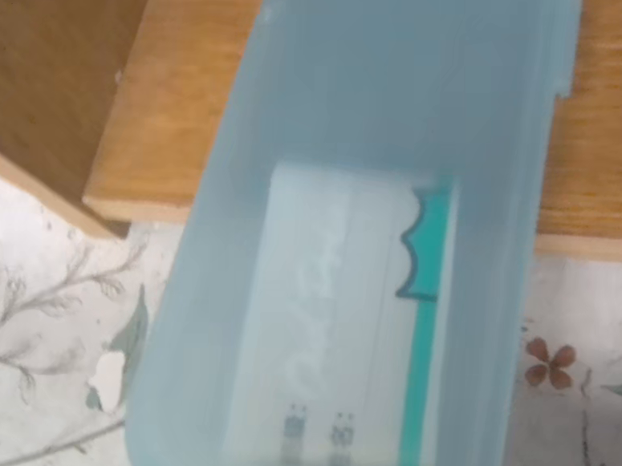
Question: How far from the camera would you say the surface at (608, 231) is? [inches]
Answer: Around 4.6 inches.

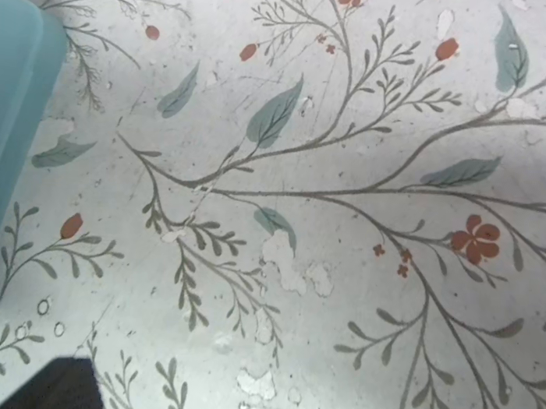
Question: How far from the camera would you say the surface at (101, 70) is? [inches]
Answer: Around 9.8 inches.

